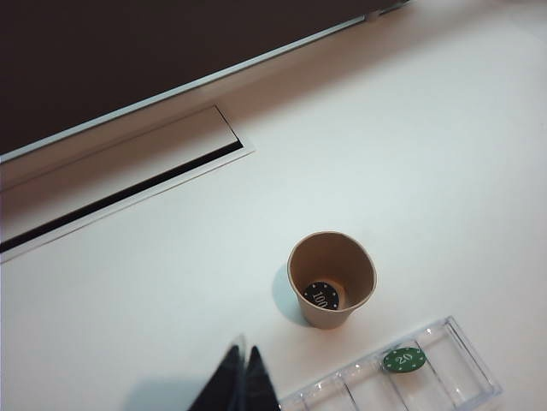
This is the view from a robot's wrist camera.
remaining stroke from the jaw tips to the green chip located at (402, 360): 0.184 meters
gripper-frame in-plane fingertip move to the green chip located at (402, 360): 0.120 meters right / 0.220 meters down
